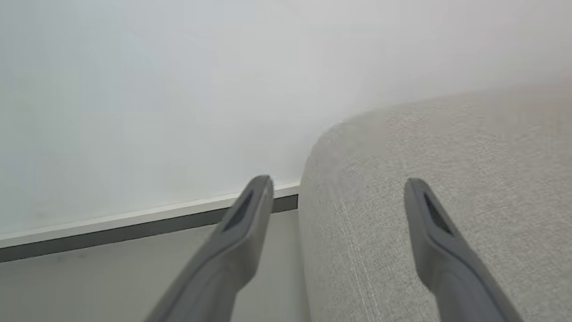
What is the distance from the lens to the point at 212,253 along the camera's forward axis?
0.082 metres

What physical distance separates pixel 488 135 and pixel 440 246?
0.873 ft

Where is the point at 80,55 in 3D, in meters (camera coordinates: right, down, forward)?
(-0.318, -0.165, 0.575)

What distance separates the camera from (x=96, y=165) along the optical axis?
27.10 inches

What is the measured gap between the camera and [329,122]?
67.2 centimetres

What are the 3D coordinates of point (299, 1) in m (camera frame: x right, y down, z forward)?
(0.022, -0.258, 0.546)

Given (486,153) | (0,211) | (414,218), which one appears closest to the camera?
(414,218)

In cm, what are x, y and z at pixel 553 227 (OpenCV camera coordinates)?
(17.7, 4.5, 19.6)

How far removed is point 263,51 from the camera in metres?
0.588

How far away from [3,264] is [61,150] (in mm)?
310

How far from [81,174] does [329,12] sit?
0.548m

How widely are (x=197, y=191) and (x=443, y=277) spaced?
2.308ft

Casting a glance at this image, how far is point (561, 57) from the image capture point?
61.8 centimetres

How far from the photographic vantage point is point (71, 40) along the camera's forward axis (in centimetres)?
56.3

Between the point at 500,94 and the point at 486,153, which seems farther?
the point at 500,94

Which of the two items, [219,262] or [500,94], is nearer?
[219,262]

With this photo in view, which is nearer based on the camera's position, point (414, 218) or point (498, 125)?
point (414, 218)

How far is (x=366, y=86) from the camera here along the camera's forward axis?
2.082 feet

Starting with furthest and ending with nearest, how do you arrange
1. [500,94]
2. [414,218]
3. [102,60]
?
1. [102,60]
2. [500,94]
3. [414,218]

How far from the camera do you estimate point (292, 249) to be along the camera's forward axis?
68.5cm

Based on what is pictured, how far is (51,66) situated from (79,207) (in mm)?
293

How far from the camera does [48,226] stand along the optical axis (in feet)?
2.479

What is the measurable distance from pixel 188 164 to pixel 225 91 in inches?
6.89
